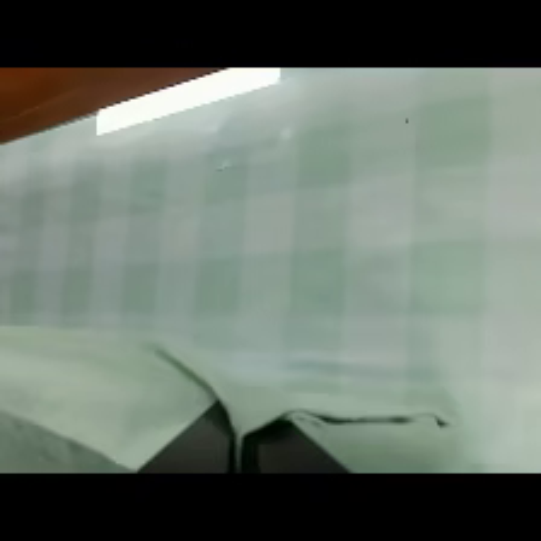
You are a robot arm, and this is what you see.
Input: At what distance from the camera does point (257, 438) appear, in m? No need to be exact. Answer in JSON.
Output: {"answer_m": 0.16}
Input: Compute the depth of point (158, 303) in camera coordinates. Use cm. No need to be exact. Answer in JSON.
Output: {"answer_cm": 43}
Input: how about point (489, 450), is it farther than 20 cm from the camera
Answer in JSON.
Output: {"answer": true}
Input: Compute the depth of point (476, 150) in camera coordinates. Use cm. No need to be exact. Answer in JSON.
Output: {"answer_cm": 31}
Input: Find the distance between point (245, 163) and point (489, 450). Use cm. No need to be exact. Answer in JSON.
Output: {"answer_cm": 24}
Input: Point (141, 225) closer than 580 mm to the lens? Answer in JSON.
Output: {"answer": true}
